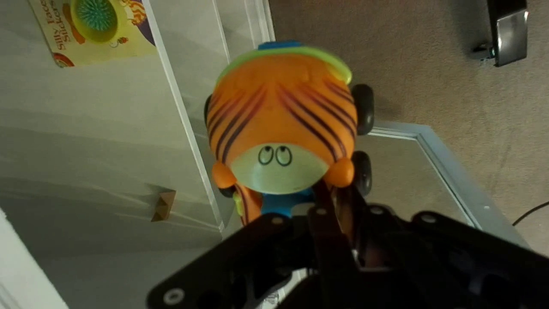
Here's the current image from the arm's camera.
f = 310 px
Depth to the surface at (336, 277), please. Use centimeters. It's about 8.3 centimeters away.
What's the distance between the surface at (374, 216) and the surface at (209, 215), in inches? Somewhere around 16.7 inches.
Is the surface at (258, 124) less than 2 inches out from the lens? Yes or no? No
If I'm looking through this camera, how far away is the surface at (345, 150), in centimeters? That's 14.5 centimeters.
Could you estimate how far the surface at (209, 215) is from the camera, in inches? Roughly 20.3 inches.
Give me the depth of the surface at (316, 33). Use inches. The camera is 38.9 inches from the surface at (316, 33).
